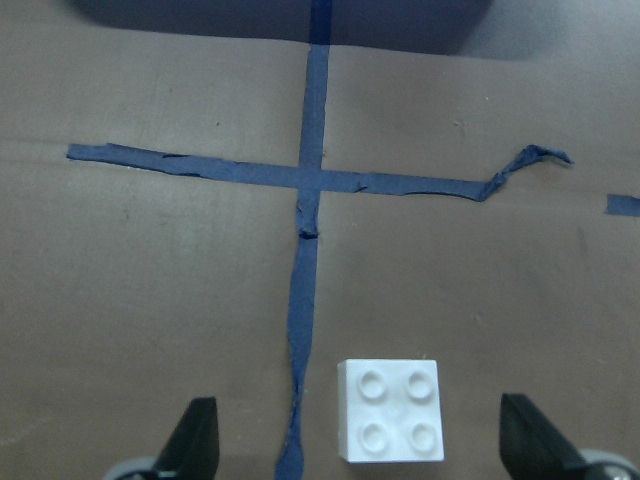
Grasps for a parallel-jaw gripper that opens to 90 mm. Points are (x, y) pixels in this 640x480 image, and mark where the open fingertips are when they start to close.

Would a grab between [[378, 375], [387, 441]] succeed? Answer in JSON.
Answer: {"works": false, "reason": "too_narrow"}

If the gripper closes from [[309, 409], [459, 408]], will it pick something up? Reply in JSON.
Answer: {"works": true}

